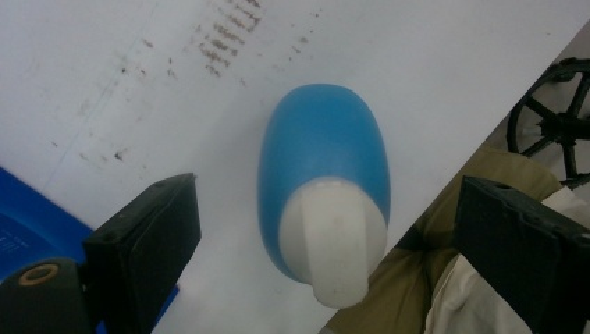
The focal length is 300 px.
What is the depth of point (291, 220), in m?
0.092
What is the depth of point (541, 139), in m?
0.811
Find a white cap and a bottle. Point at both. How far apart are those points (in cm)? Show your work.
White cap: pixel (333, 234), depth ≈ 8.4 cm
Bottle: pixel (324, 191), depth ≈ 9.3 cm
Gap in the image plane ≈ 1.1 cm
Depth gap = 9.3 - 8.4 = 0.9 cm
Straight-line distance = √(gap in the image plane² + depth gap²) = √(1.1² + 0.9²) = 1.4 cm
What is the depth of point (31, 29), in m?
0.255
